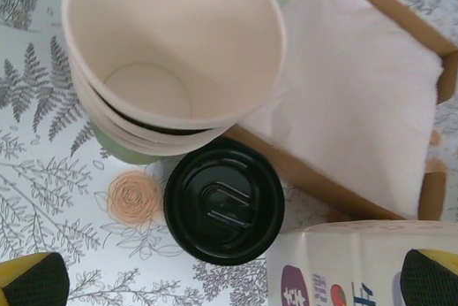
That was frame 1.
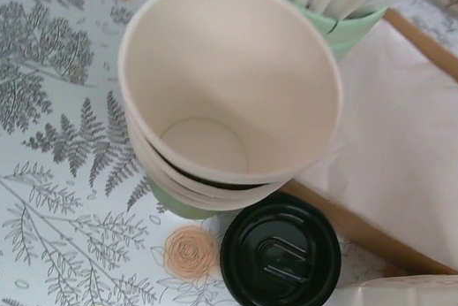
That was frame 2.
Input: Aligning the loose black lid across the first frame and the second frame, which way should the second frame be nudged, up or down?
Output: Up.
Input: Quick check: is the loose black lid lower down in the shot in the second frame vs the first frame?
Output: Yes.
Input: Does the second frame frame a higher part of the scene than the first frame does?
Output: Yes.
